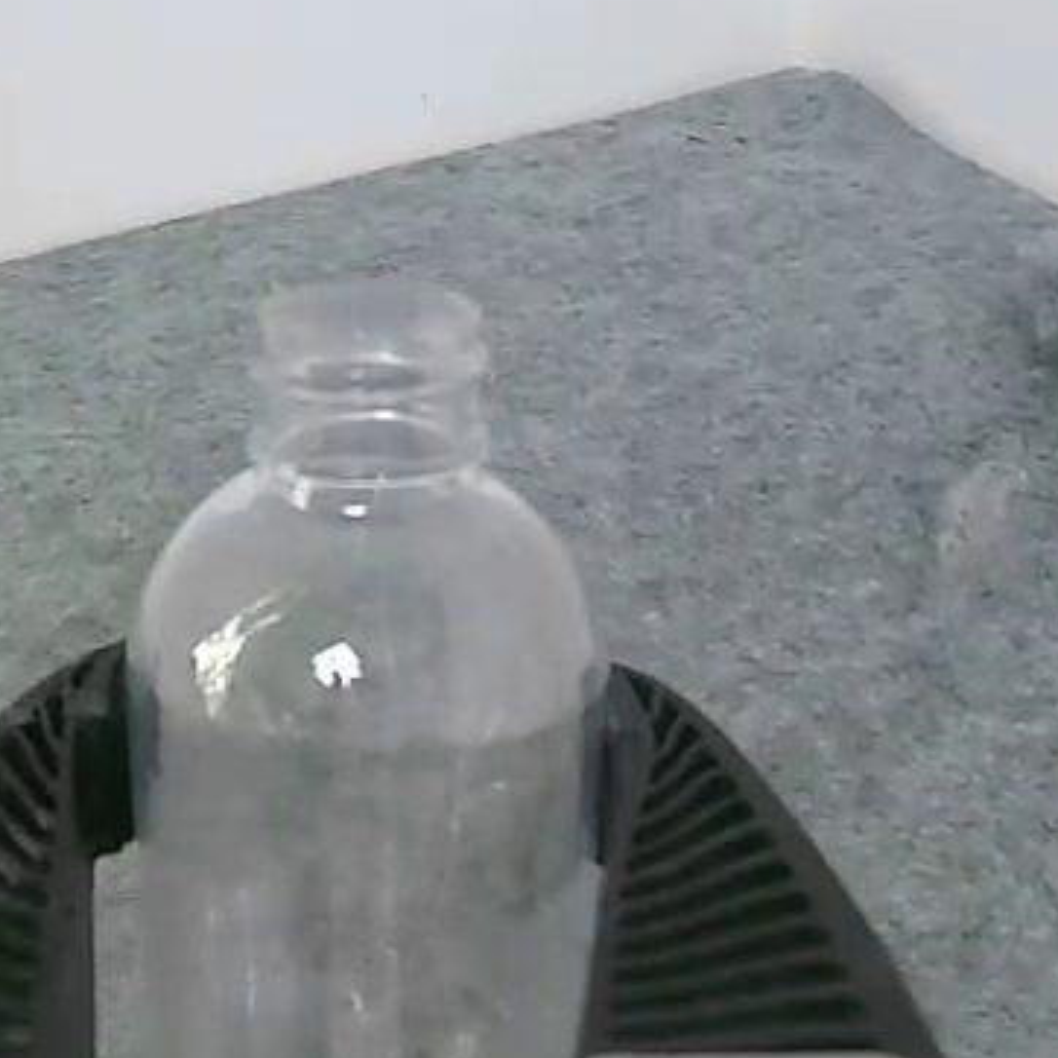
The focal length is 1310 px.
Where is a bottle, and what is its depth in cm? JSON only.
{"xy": [366, 676], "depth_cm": 11.5}
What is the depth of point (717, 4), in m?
0.53
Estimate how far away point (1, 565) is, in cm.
34.3
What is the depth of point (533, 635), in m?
0.12
